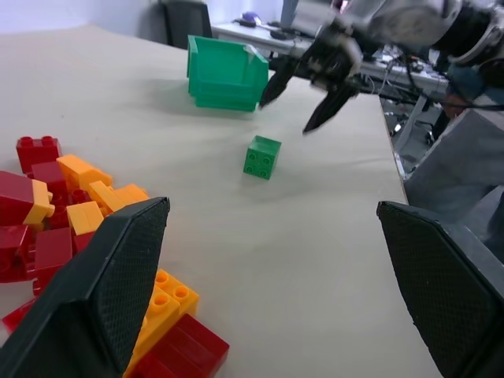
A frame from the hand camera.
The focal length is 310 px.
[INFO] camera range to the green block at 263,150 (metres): 0.31
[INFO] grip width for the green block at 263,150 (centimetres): 3
